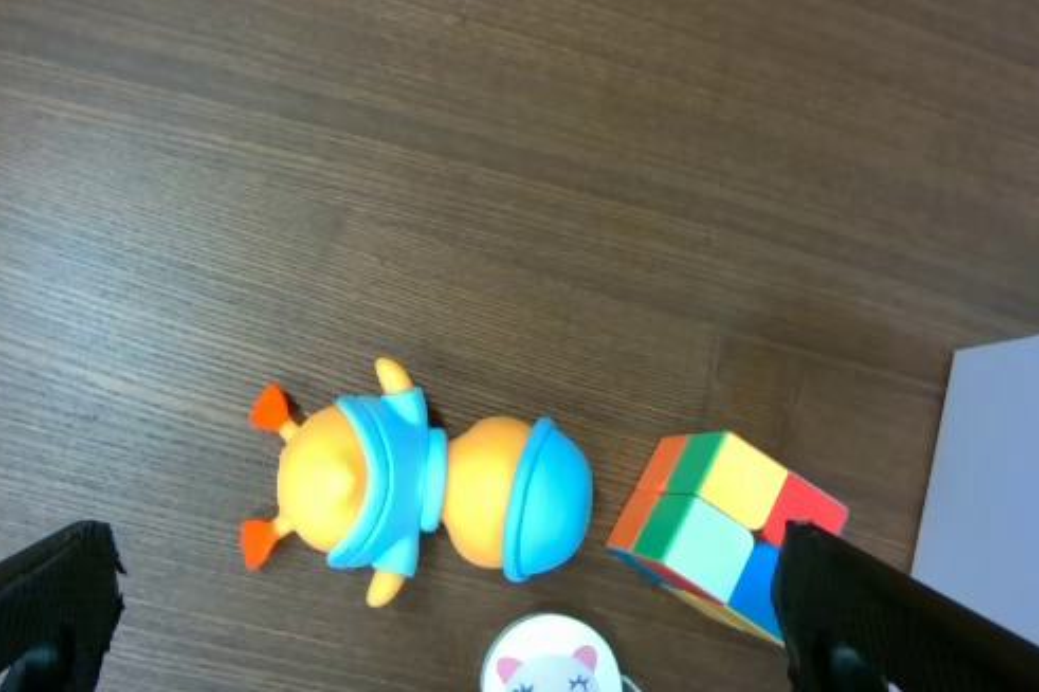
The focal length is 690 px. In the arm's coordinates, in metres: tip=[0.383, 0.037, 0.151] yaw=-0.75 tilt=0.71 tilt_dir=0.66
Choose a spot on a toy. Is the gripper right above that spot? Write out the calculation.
Toy: at (379, 479)
Going straight down, the gripper lands at: (393, 516)
Error right in the image ~ -0.005 m
Error up in the image ~ 0.011 m
Image right, in the arm's axes = (cos(yaw), sin(yaw)) = (cos(-0.75), sin(-0.75)) = (0.732, -0.682)
Image up, in the arm's axes = (-sin(yaw), cos(yaw)) = (0.682, 0.732)
Move = error right * image right + error up * image up = -0.005 * (0.732, -0.682) + 0.011 * (0.682, 0.732) = (0.004, 0.011) m
Goal = tip + move = (0.383, 0.037) + (0.004, 0.011) = (0.387, 0.048) m
Length of the move = sqrt(0.004**2 + 0.011**2) = 0.012 m
Lined up (within 0.02 m)? 0.012 < 0.02, so yes
